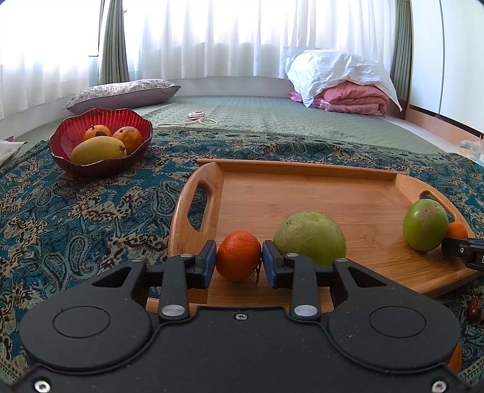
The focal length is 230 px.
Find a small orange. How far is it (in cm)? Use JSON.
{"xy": [238, 255], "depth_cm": 13.6}
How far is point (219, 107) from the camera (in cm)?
103.0
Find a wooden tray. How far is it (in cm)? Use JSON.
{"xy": [302, 187], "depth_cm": 31.2}
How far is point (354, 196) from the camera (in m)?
0.295
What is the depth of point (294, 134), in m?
0.632
